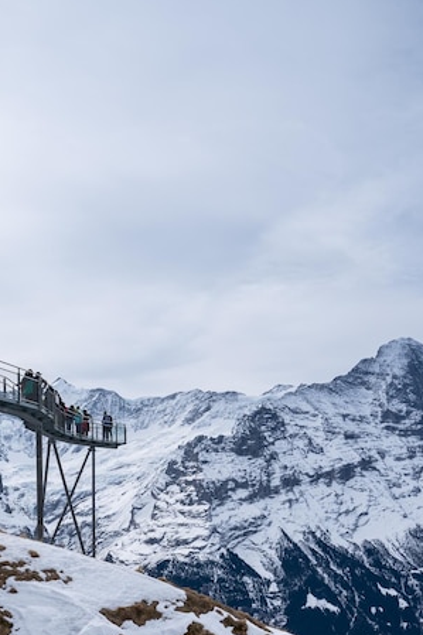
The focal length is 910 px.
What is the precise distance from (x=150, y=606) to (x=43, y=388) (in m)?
20.2

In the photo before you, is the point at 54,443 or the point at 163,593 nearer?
the point at 163,593

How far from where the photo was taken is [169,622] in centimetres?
4203

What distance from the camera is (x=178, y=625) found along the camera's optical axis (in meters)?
41.7

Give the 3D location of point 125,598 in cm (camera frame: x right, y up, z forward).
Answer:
(-410, -1338, 4341)

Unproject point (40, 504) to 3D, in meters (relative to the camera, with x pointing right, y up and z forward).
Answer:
(-11.46, -12.51, 60.90)

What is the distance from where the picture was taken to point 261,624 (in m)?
48.1

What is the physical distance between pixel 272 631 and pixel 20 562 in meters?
13.1

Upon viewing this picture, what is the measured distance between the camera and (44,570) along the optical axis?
44.9 m

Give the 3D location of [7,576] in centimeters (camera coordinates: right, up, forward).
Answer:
(-966, -1229, 4314)

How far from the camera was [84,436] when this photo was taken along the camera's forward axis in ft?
229

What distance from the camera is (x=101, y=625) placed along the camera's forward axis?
39543 mm

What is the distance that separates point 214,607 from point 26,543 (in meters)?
10.9

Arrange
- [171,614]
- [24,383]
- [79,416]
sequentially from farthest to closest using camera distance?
[79,416], [24,383], [171,614]

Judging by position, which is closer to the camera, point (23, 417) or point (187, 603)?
point (187, 603)

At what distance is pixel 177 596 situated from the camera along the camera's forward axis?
1762 inches

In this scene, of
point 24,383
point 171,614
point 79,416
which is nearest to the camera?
point 171,614

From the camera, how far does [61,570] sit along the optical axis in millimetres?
45377

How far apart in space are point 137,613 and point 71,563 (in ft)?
19.3

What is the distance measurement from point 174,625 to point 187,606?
2363 millimetres

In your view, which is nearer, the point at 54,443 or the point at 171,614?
the point at 171,614

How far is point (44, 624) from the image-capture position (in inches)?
1553

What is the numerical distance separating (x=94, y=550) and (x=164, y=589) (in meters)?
27.5
